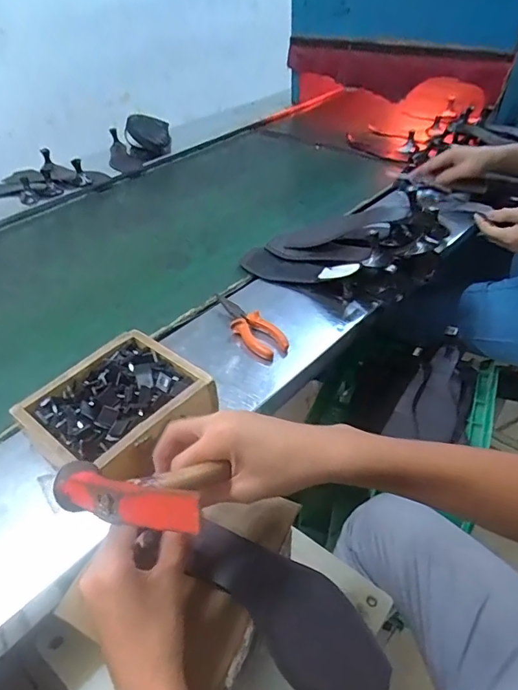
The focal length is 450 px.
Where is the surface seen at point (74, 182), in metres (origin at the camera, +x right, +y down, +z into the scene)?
(-0.451, -0.394, 1.115)

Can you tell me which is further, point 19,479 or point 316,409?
point 316,409

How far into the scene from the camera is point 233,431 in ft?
1.108

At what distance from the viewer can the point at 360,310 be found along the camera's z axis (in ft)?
2.321

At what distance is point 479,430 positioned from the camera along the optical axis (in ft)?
2.609

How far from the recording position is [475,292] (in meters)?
0.871

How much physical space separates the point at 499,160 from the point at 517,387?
0.556 m

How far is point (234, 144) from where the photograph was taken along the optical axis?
137.7 cm

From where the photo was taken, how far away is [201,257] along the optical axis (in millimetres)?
869

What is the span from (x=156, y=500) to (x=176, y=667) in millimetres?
132

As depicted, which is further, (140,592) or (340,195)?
(340,195)

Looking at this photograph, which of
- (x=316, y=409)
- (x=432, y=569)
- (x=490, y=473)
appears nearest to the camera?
(x=490, y=473)

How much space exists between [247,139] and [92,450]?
3.886ft

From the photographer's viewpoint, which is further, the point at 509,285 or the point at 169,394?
the point at 509,285

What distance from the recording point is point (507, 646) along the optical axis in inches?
18.77

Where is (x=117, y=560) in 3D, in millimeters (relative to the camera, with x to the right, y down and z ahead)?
(-100, 153, 307)

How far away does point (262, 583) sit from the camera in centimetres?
37.0

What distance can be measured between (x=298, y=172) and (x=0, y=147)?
136.9 cm

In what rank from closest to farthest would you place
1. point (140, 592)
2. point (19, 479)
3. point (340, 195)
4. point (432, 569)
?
point (140, 592)
point (19, 479)
point (432, 569)
point (340, 195)

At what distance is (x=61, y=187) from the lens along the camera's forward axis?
109.9 centimetres

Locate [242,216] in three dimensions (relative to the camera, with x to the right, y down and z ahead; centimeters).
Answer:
(-3.6, -26.9, 96.7)

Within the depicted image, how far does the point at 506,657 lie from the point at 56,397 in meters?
0.572

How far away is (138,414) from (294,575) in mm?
236
